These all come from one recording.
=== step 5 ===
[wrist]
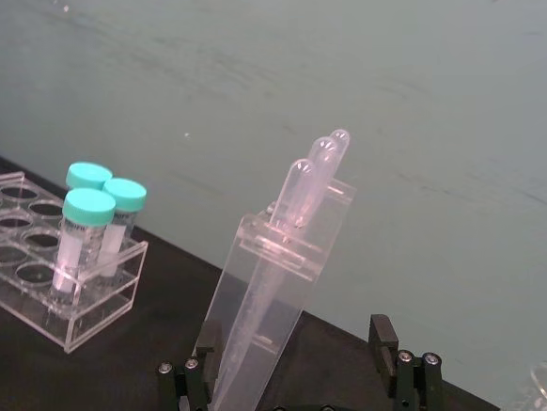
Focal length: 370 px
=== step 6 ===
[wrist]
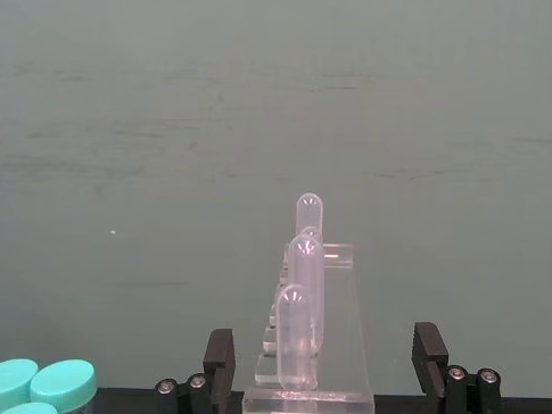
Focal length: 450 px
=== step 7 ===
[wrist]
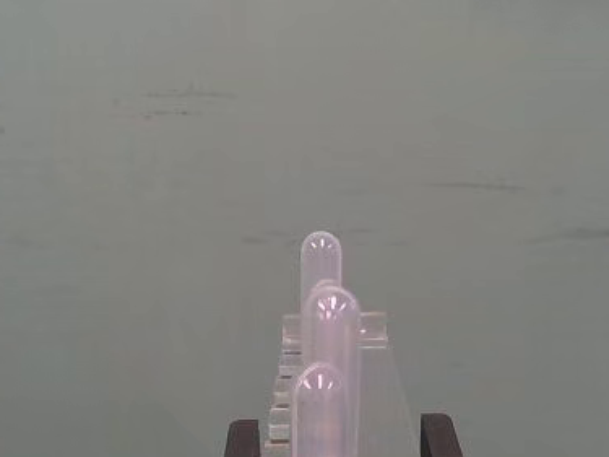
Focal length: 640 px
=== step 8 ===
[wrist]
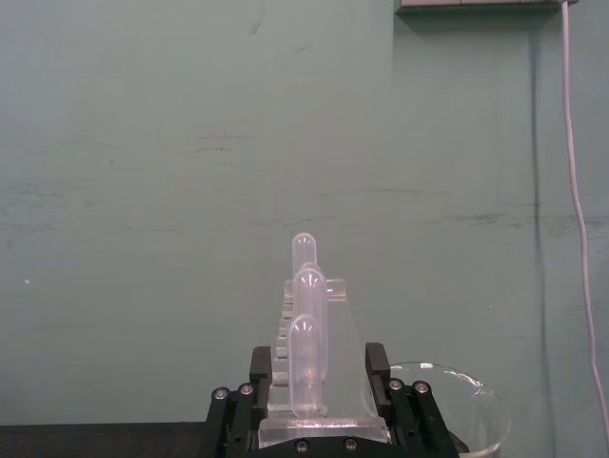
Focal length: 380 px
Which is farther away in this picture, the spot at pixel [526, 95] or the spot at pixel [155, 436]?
The more distant is the spot at pixel [526, 95].
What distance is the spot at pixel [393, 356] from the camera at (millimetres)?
Somewhere near 679 mm.
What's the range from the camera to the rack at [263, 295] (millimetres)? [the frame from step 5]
The depth is 181 mm.
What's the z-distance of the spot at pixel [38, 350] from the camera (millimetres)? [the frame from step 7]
That's 655 mm.
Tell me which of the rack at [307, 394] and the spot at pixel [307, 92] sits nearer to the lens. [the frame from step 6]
The rack at [307, 394] is nearer.
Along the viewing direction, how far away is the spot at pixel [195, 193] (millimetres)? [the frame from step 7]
Maybe 610 mm.
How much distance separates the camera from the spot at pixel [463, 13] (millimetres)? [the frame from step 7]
I'd say 589 mm.
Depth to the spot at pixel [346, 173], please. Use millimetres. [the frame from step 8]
Looks like 598 mm.
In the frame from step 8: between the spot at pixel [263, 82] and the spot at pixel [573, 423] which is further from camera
The farther one is the spot at pixel [573, 423].
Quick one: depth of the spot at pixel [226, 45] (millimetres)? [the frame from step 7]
Estimated at 590 mm.
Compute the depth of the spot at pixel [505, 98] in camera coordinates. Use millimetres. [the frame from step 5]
About 553 mm from the camera.
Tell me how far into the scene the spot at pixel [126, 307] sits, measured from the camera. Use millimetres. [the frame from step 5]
That's 355 mm.
